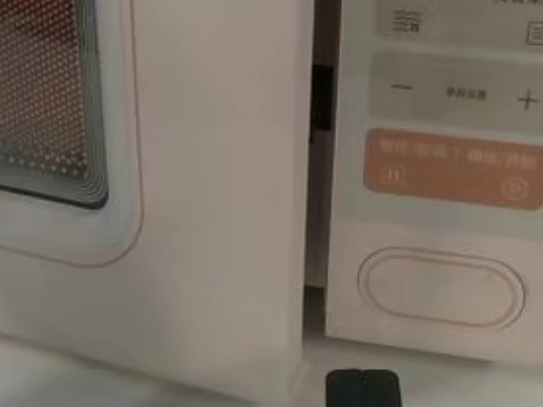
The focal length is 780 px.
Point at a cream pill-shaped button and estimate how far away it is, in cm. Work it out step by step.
Pixel: (405, 283)
Endpoints: (361, 277), (523, 299)
Size in the image = sqrt((523 - 361)^2 + (299 - 277)^2) = 163 px
Actual size: about 5.6 cm
Depth = focal length * actual size / size in the image = 780 * 5.6 / 163 = 26.8 cm
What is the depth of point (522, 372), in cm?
29.4
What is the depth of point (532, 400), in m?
0.281
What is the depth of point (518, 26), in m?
0.227
